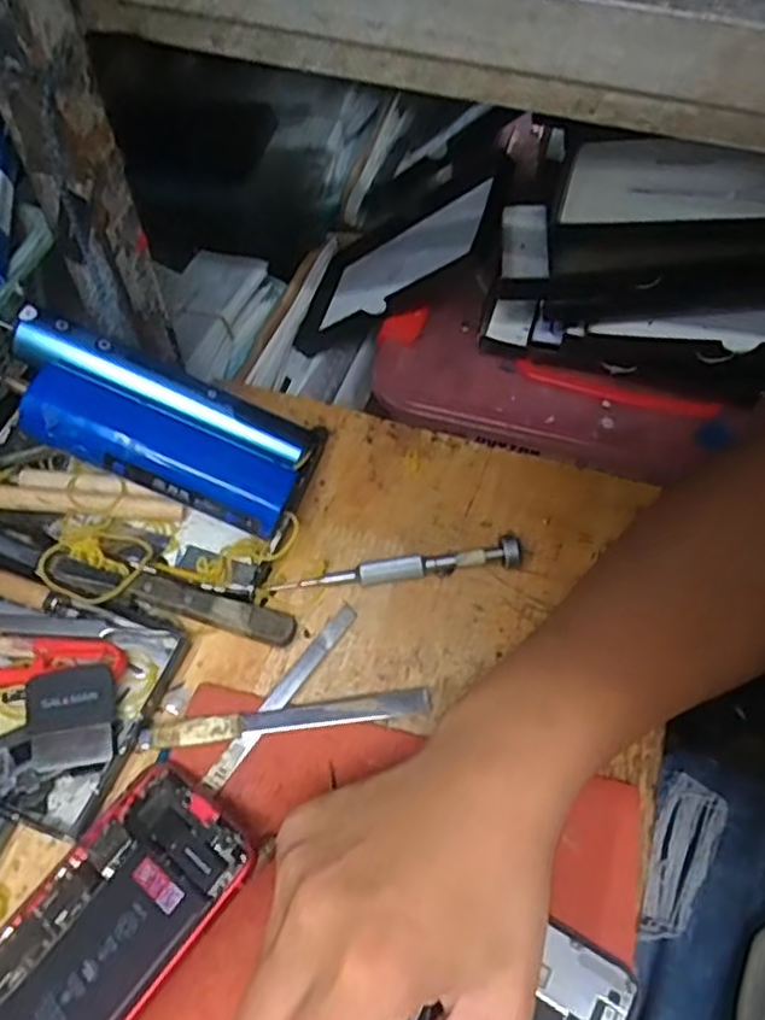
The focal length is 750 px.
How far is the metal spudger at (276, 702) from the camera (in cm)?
34.9
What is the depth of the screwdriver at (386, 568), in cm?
37.6
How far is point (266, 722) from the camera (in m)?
0.338
